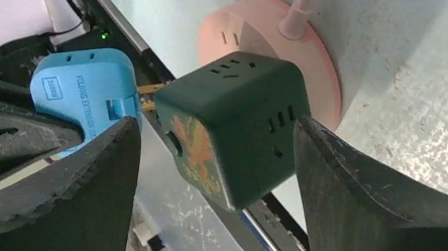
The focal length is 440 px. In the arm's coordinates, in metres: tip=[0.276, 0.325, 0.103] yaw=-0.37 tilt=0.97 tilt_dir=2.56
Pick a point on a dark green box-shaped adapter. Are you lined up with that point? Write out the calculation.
Dark green box-shaped adapter: at (233, 106)
Where the gripper would land if lowered vertically: (395, 29)
Gap right in the picture ≈ -0.021 m
Gap up in the picture ≈ -0.022 m
Picture right, in the arm's axes = (cos(yaw), sin(yaw)) = (cos(-0.37), sin(-0.37)) = (0.932, -0.362)
Picture up, in the arm's axes = (-sin(yaw), cos(yaw)) = (0.362, 0.932)
Move = gap right · picture right + gap up · picture up = -0.021 · (0.932, -0.362) + (-0.022) · (0.362, 0.932) = (-0.028, -0.013) m
New position = tip + move = (0.276, 0.325) + (-0.028, -0.013) = (0.248, 0.312) m
Length of the move = √((-0.028)² + (-0.013)²) = 0.031 m
Lined up (within 0.02 m)? 0.031 ≥ 0.02, so no
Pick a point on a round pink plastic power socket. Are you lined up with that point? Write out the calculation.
Round pink plastic power socket: at (239, 28)
Where the gripper would land if lowered vertically: (395, 29)
Gap right in the picture ≈ -0.071 m
Gap up in the picture ≈ -0.027 m
Picture right, in the arm's axes = (cos(yaw), sin(yaw)) = (cos(-0.37), sin(-0.37)) = (0.932, -0.362)
Picture up, in the arm's axes = (-sin(yaw), cos(yaw)) = (0.362, 0.932)
Move = gap right · picture right + gap up · picture up = -0.071 · (0.932, -0.362) + (-0.027) · (0.362, 0.932) = (-0.076, 0.001) m
New position = tip + move = (0.276, 0.325) + (-0.076, 0.001) = (0.200, 0.326) m
Length of the move = √((-0.076)² + 0.001²) = 0.076 m
Lined up (within 0.02 m)? 0.076 ≥ 0.02, so no
